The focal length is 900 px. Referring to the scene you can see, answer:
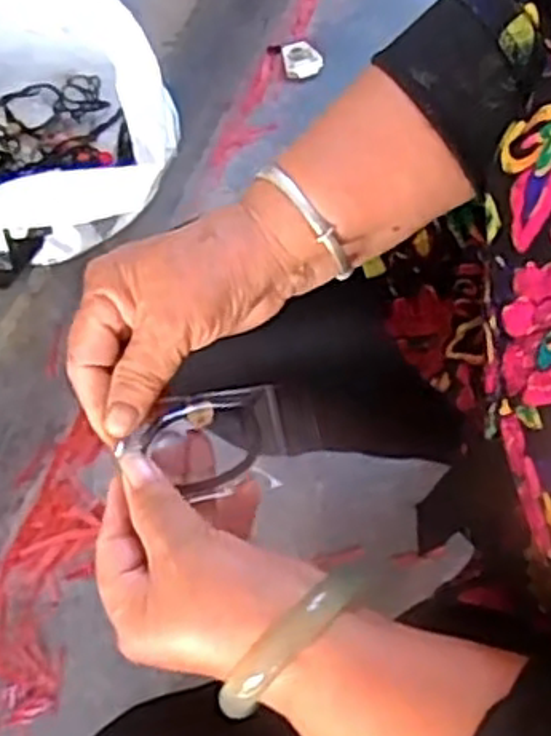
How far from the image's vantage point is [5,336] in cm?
76.3

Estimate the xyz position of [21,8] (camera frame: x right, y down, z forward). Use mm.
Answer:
(-200, -286, 721)

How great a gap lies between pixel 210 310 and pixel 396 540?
0.523 metres

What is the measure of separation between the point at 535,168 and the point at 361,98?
4.84 inches

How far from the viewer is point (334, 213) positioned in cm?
40.4

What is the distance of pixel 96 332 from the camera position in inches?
16.07

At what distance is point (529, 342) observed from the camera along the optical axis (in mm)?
319

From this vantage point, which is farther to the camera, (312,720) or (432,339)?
(432,339)

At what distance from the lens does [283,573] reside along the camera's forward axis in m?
0.363

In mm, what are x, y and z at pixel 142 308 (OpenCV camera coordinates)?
(-57, -26, 397)

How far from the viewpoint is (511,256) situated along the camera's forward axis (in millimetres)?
331

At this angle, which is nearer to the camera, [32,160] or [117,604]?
[117,604]

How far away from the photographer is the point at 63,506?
892 mm

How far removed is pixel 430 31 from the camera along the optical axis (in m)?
0.423

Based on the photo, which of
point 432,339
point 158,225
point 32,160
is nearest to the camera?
point 432,339

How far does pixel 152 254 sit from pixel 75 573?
0.550 meters

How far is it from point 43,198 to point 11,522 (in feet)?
1.091

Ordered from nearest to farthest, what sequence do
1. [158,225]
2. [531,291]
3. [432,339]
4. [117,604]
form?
[531,291]
[117,604]
[432,339]
[158,225]

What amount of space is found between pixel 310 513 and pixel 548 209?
23.72 inches

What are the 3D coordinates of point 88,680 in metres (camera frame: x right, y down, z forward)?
(-0.166, 0.281, 0.849)

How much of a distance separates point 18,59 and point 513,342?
64.8 cm

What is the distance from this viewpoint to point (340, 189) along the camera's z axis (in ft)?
1.319
